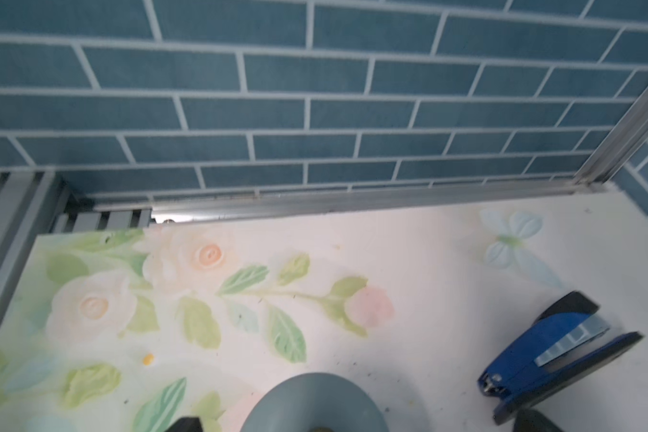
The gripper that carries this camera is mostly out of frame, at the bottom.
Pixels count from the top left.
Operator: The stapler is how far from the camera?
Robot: ~284 mm
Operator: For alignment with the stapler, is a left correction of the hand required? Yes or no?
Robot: No
